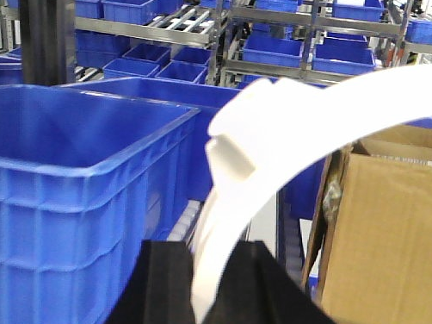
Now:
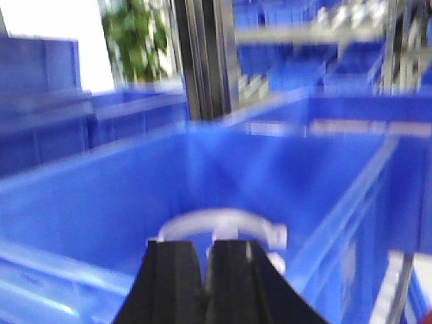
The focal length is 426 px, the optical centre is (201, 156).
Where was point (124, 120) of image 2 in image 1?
out of view
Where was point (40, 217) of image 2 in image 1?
out of view
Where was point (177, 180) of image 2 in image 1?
[11, 132]
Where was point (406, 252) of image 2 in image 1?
[202, 200]
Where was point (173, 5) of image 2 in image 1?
out of view
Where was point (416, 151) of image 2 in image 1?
hidden
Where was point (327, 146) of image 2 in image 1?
[150, 109]
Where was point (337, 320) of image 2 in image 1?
[144, 218]
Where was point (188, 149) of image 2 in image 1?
[23, 105]
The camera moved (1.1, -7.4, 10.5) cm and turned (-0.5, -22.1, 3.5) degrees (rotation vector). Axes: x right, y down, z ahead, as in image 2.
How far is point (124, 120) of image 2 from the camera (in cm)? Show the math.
Match in image 1: out of view, so can't triangulate
Depth ≈ 83.7 cm
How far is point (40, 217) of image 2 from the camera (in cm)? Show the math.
Match in image 1: out of view, so can't triangulate
Depth ≈ 44.1 cm
